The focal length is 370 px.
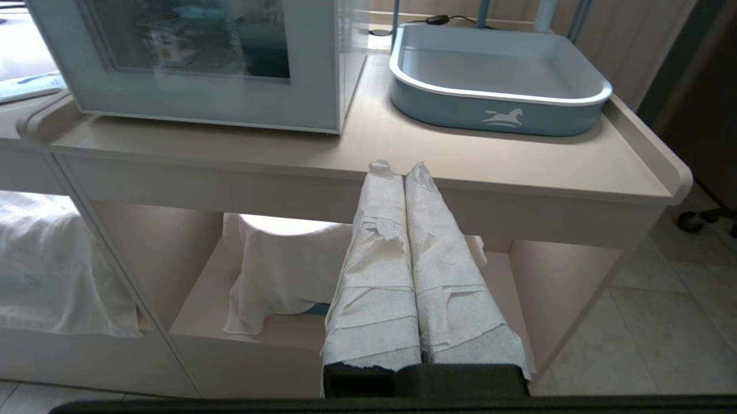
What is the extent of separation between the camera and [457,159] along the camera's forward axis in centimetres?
50.6

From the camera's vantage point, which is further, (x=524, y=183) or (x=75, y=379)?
(x=75, y=379)

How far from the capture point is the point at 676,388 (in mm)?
1197

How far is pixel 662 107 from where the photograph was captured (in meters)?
2.100

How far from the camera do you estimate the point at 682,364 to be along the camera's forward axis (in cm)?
127.0

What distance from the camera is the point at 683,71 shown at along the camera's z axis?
6.414ft

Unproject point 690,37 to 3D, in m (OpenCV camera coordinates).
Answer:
(1.590, -0.840, 1.842)

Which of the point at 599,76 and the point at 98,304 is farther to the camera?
the point at 98,304

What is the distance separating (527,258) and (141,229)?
2.781 ft

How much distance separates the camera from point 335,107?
495 mm

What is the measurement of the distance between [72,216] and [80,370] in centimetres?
50.4

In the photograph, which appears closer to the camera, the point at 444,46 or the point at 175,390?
the point at 444,46

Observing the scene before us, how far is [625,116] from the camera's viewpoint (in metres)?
0.567

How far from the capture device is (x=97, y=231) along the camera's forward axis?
62.3 cm

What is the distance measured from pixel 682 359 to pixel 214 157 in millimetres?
1625

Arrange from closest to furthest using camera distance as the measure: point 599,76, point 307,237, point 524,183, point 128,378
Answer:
1. point 524,183
2. point 599,76
3. point 307,237
4. point 128,378

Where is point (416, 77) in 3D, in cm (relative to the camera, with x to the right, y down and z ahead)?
(8.8, -24.5, 70.4)

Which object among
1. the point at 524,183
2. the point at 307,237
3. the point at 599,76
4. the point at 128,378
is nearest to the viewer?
the point at 524,183

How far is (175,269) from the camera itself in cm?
83.6

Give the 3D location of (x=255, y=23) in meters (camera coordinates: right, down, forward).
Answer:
(-0.132, -0.214, 0.434)

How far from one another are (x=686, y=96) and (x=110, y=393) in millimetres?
2971

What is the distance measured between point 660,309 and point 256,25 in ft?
5.579

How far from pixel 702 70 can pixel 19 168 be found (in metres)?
2.770
